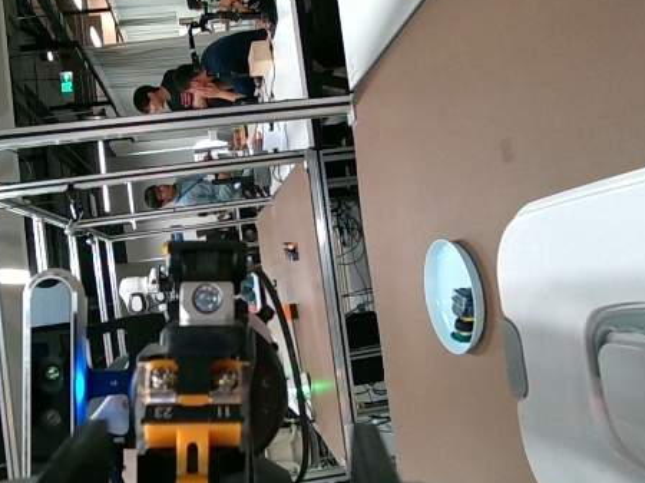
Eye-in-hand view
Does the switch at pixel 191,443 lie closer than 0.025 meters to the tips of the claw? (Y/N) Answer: Y.
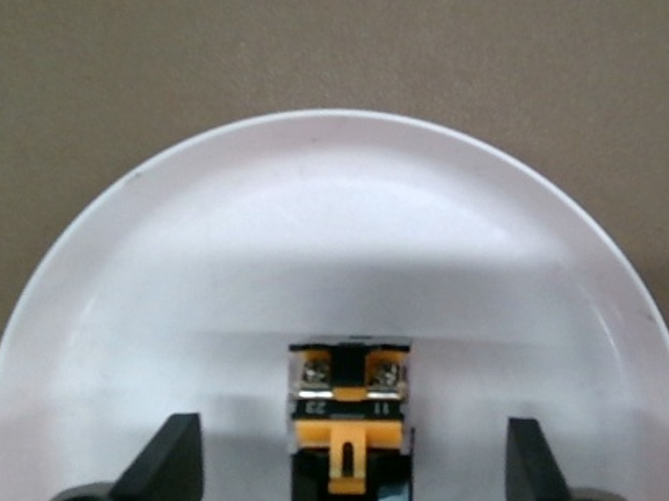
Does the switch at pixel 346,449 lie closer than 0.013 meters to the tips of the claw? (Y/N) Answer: N.
